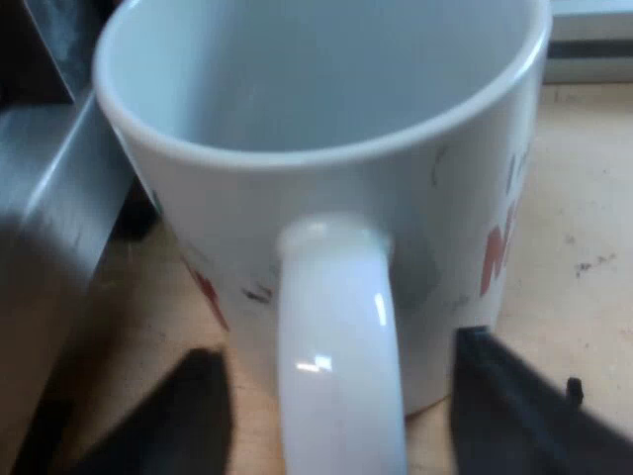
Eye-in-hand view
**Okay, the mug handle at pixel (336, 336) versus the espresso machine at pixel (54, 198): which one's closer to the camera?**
That's the mug handle.

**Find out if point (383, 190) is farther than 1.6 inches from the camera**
Yes.

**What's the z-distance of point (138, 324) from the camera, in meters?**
Estimated at 0.189 meters.

